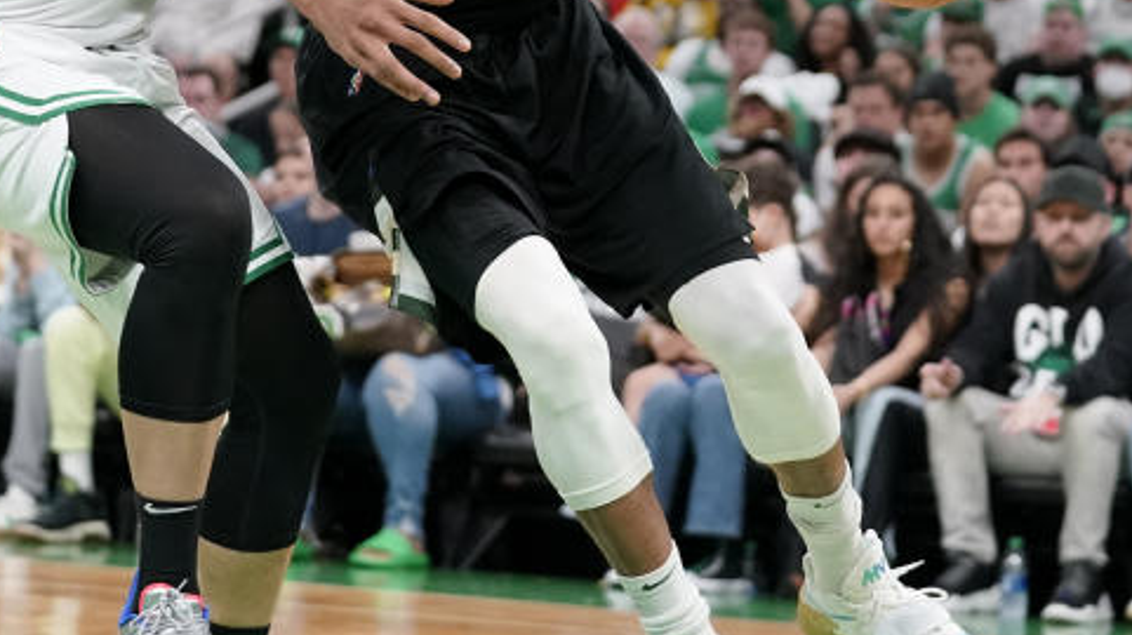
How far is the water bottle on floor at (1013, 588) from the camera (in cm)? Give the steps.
Opposite edges: (1013, 539), (1013, 623)
True size: about 25.7 cm
Size in the image = 623 - 539 = 84 px
Focal length: about 3160 px
Distance from the camera = focal length * true size / size in the image = 3160 * 25.7 / 84 = 966.8 cm
